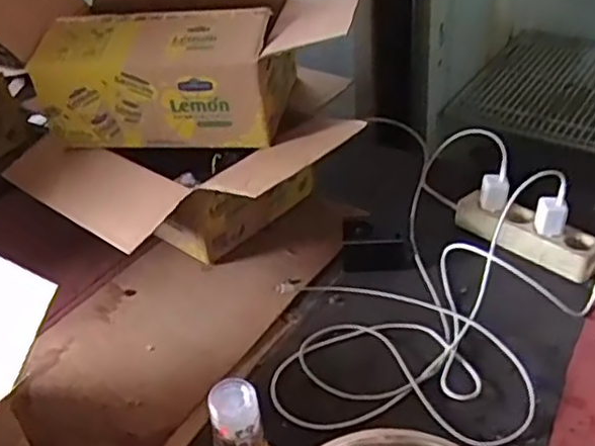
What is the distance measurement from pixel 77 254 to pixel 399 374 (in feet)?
1.590

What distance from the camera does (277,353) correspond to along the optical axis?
81.7cm

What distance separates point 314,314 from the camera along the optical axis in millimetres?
876

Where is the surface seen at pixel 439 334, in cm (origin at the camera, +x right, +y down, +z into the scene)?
(16.9, 13.3, 81.1)

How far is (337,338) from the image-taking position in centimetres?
82.8

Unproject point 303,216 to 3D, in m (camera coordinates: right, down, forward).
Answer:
(0.008, -0.009, 1.039)

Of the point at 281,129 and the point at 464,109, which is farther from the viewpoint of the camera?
the point at 464,109

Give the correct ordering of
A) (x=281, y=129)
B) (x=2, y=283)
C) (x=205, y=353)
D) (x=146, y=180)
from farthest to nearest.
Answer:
1. (x=281, y=129)
2. (x=146, y=180)
3. (x=205, y=353)
4. (x=2, y=283)

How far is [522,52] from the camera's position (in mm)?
1608

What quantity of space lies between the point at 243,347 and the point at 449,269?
279mm

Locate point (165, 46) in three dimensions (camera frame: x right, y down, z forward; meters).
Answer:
(-0.181, -0.242, 0.914)

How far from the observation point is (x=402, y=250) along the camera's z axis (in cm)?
94.6

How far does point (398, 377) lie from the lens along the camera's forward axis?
758 millimetres

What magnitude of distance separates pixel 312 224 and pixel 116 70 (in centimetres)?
36.5

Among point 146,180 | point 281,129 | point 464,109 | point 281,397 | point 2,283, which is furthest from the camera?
point 464,109

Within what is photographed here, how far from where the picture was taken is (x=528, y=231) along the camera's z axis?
907 mm

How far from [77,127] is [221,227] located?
0.250 metres

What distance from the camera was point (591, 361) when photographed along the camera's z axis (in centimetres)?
77.2

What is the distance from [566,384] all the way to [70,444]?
546mm

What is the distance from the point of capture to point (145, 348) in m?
0.829

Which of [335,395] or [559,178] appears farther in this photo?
[559,178]

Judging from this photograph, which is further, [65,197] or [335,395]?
[65,197]

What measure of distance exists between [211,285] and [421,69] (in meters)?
0.575
